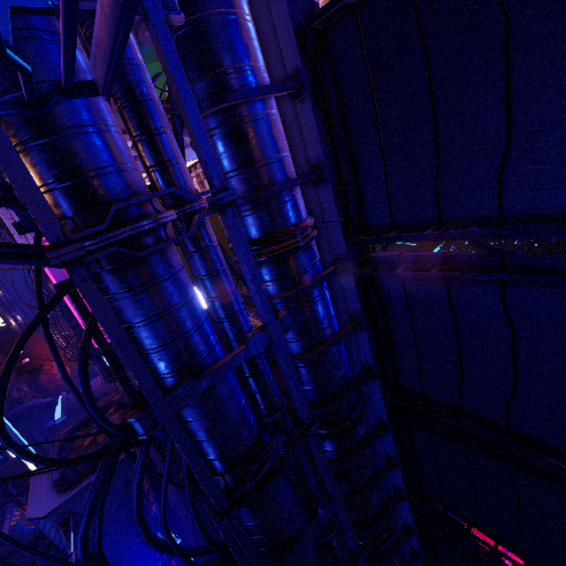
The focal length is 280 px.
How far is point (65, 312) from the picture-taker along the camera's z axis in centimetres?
2900

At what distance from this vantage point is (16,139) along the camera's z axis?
3307mm

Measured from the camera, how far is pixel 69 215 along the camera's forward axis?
3.61 m

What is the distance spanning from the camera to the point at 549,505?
229 inches

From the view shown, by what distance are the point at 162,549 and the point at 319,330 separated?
540cm

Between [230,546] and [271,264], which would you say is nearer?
[271,264]

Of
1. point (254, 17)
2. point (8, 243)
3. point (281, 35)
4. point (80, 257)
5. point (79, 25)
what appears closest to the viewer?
point (80, 257)

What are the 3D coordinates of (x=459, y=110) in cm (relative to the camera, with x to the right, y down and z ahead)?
(248, -243, 397)

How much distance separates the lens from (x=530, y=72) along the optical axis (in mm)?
3320

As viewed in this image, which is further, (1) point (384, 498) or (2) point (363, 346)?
(1) point (384, 498)

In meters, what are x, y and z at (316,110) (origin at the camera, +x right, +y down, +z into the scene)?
(0.60, -3.12, 5.11)

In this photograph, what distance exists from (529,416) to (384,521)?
19.5 feet

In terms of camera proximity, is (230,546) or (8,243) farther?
(230,546)

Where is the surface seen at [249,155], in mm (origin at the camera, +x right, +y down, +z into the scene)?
(-570, -2196, 4863)

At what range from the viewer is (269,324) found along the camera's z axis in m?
5.12

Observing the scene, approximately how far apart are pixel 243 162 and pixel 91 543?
19.7m

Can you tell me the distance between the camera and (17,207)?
3.86 metres

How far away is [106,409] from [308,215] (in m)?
18.8

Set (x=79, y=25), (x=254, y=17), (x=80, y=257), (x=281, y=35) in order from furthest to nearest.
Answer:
(x=254, y=17) → (x=281, y=35) → (x=79, y=25) → (x=80, y=257)

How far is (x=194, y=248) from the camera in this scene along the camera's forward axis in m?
5.23

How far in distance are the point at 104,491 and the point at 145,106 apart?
645cm

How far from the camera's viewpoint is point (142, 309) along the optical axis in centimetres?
412

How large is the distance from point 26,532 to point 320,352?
25.0 metres
